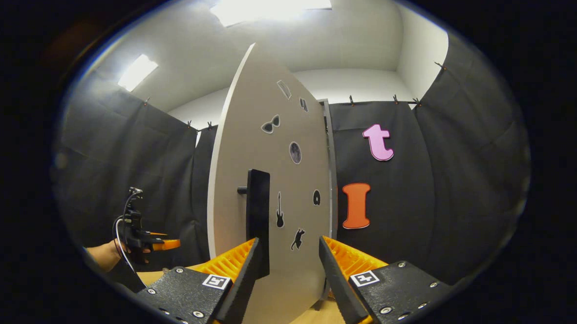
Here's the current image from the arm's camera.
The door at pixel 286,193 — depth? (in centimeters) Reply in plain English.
Its depth is about 19.9 centimeters.
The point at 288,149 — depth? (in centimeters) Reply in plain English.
Its depth is about 22.2 centimeters.
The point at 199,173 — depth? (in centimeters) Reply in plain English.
Its depth is about 88.2 centimeters.
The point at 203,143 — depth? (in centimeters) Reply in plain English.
Its depth is about 94.6 centimeters.
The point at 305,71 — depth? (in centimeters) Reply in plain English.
Its depth is about 138.7 centimeters.
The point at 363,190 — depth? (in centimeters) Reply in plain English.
Its depth is about 59.5 centimeters.
